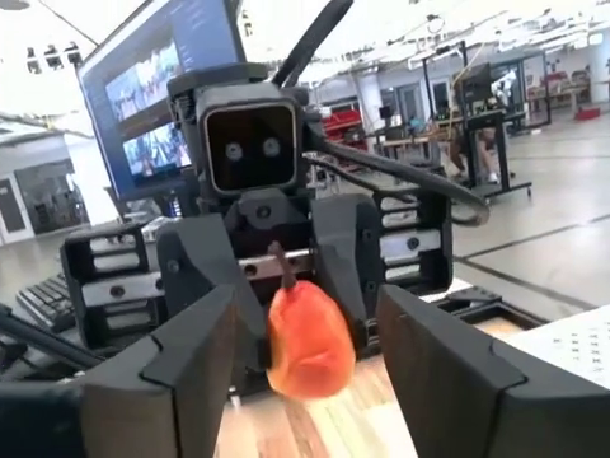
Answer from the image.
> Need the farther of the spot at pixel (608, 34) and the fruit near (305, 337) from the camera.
the spot at pixel (608, 34)
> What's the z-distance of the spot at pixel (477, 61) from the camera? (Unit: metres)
approx. 5.46 metres
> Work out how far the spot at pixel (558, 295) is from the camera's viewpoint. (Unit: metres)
approx. 2.41 metres
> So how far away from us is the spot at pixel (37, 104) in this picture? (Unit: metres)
approx. 4.36 metres
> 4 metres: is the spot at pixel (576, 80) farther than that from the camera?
yes
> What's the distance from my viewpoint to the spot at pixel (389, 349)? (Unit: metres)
approx. 0.10 metres
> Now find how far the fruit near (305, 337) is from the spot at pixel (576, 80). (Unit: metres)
approx. 6.82 metres
